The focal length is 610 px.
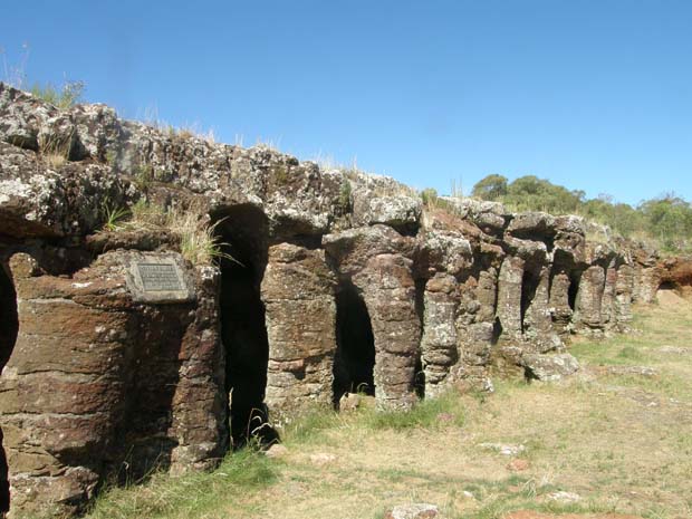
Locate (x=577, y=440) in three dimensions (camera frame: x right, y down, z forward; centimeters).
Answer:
(329, 257, 867)

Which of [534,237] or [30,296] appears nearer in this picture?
[30,296]

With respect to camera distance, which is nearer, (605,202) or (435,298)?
(435,298)

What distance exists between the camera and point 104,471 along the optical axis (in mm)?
5805

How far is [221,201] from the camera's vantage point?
27.7 feet

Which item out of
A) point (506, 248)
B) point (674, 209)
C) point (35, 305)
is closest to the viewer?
point (35, 305)

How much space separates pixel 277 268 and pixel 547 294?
10457mm

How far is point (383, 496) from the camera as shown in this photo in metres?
6.45

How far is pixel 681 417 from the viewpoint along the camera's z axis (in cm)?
984

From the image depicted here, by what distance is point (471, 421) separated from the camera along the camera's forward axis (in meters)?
9.54

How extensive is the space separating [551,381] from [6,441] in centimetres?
951

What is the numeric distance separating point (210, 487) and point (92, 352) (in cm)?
190

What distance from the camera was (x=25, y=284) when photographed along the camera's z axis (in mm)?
5578

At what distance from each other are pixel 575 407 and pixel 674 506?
430cm

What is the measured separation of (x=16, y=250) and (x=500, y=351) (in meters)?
9.36

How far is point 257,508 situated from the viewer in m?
6.11

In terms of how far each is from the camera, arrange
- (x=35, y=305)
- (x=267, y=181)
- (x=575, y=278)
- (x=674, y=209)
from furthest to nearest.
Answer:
(x=674, y=209)
(x=575, y=278)
(x=267, y=181)
(x=35, y=305)

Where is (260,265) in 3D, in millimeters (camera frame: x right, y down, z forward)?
(-1322, 86, 9461)

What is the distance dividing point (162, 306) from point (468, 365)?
259 inches

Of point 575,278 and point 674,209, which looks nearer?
point 575,278

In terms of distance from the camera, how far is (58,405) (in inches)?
212

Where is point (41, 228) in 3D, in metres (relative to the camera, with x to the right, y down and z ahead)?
(-2.83, -0.29, 5.68)

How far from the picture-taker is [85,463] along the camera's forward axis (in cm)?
553
